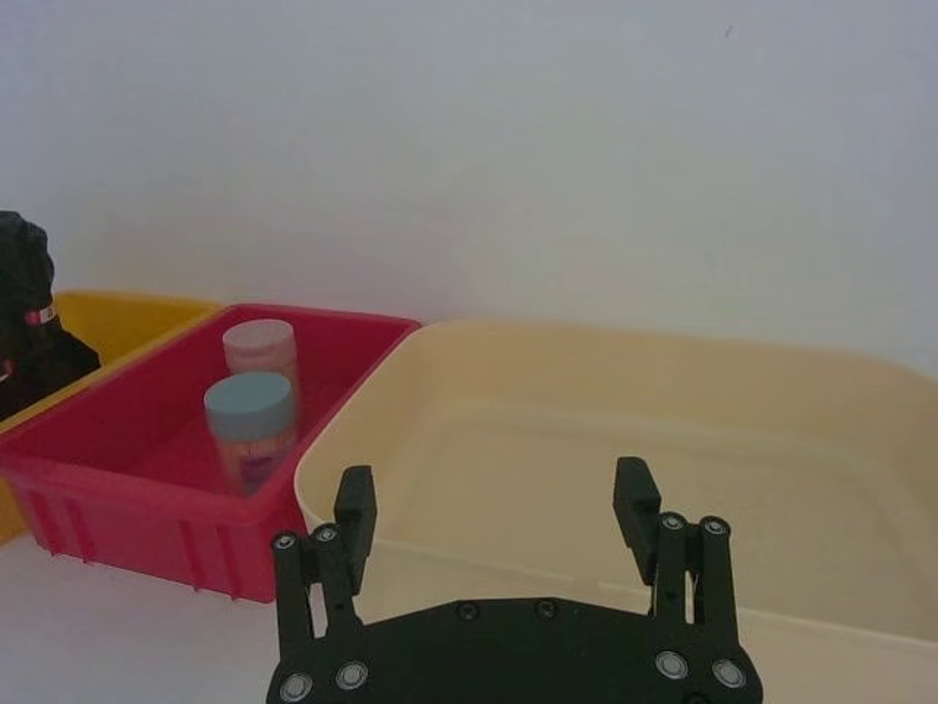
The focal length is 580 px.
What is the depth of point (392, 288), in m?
0.478
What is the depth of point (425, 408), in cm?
44.7
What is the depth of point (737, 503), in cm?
36.2
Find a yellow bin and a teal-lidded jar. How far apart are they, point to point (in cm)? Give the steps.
Yellow bin: at (122, 323), depth ≈ 52.6 cm
Teal-lidded jar: at (252, 404), depth ≈ 32.7 cm
Difference across the image ≈ 20.5 cm
Depth difference = 52.6 - 32.7 = 19.9 cm
Distance = √(difference across the image² + depth difference²) = √(20.5² + 19.9²) = 28.6 cm
